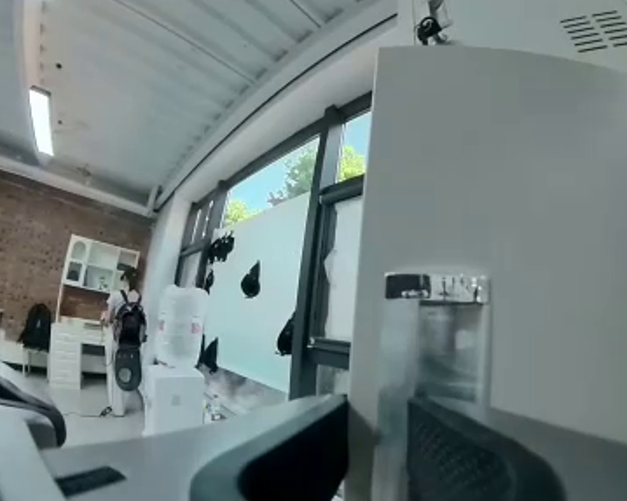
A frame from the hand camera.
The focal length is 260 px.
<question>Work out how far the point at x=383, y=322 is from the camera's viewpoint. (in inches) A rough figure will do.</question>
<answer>4 in</answer>
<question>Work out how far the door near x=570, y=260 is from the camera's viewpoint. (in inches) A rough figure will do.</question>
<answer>3 in</answer>
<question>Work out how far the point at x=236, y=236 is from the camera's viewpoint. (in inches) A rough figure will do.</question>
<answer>93 in</answer>
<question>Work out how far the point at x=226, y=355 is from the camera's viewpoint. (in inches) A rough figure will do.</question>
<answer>81 in</answer>
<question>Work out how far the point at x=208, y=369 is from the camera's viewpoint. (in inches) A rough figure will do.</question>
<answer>91 in</answer>
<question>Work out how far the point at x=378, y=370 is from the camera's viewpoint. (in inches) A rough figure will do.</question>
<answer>4 in</answer>
